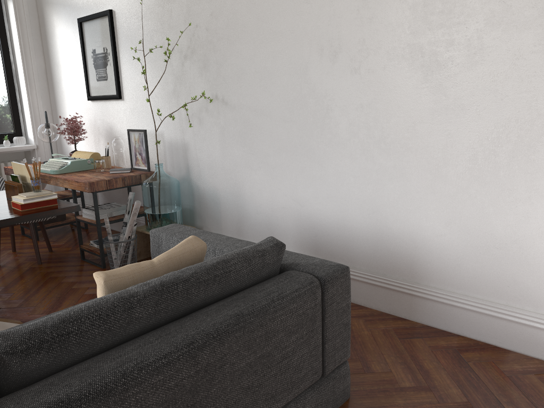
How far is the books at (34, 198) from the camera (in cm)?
289.6
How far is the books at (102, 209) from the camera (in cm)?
409.5
